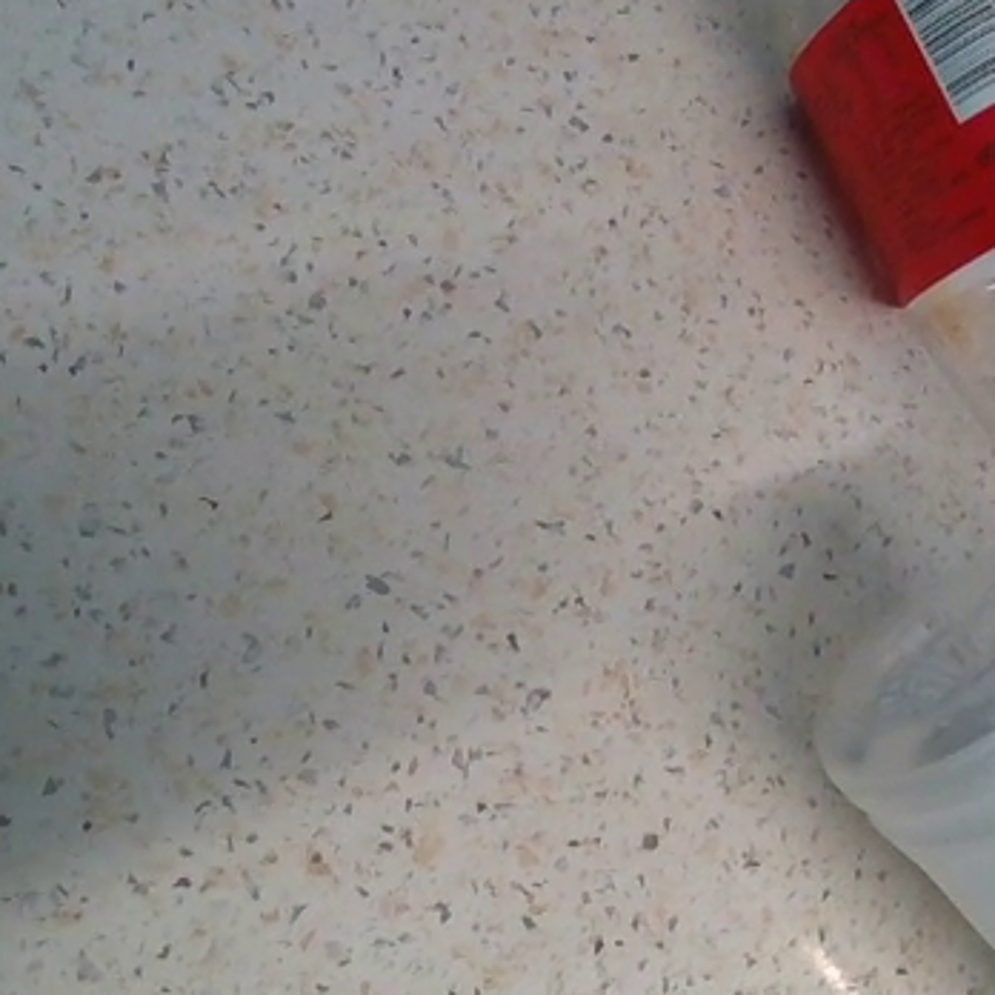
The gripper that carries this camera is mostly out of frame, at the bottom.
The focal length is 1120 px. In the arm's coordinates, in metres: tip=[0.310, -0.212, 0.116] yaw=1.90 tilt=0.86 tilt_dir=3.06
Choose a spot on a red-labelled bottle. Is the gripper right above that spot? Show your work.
Red-labelled bottle: at (984, 92)
Spot straight below the gripper: (224, 942)
Offset right in the picture ≈ 0.133 m
Offset up in the picture ≈ 0.170 m
Picture right, in the arm's axes = (cos(yaw), sin(yaw)) = (cos(1.90), sin(1.90)) = (-0.323, 0.946)
Picture up, in the arm's axes = (-sin(yaw), cos(yaw)) = (-0.946, -0.323)
Move = offset right * picture right + offset up * picture up = 0.133 * (-0.323, 0.946) + 0.170 * (-0.946, -0.323) = (-0.204, 0.071) m
Goal = tip + move = (0.310, -0.212) + (-0.204, 0.071) = (0.106, -0.141) m
Distance to move = sqrt((-0.204)^2 + 0.071^2) = 0.216 m
Lined up (within 0.02 m)? 0.216 >= 0.02, so no
